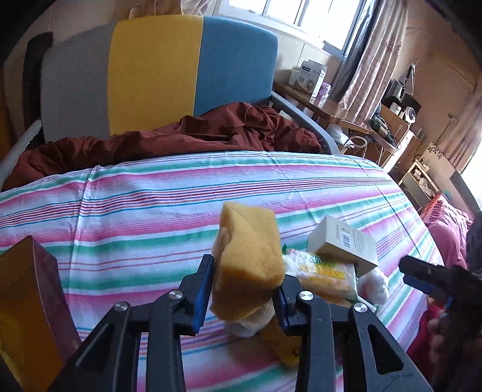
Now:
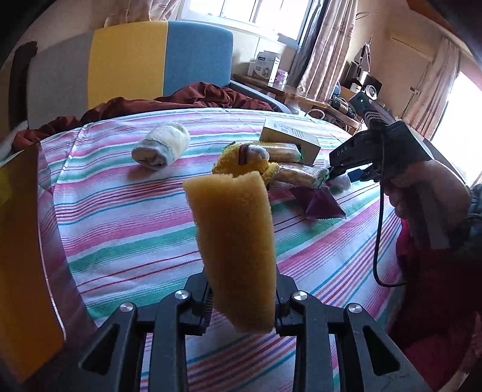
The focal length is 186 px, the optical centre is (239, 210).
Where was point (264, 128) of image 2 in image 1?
[325, 242]
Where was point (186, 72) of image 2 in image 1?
[223, 80]
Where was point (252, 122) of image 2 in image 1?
[303, 185]
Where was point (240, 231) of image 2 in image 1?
moved
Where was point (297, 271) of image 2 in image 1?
out of view
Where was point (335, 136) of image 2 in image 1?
[383, 193]
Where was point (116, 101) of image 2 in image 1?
[132, 136]
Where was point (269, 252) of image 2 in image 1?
moved
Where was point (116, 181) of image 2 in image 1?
hidden
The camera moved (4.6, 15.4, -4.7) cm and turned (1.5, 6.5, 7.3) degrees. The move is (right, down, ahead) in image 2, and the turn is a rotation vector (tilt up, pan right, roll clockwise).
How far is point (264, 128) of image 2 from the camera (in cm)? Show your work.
Same point in image 1: (325, 242)
Lens distortion: too large to triangulate
Estimated depth ≈ 25.7 cm
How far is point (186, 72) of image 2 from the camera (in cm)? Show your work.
Same point in image 1: (223, 80)
Lens distortion: too large to triangulate
Estimated depth ≈ 69.0 cm
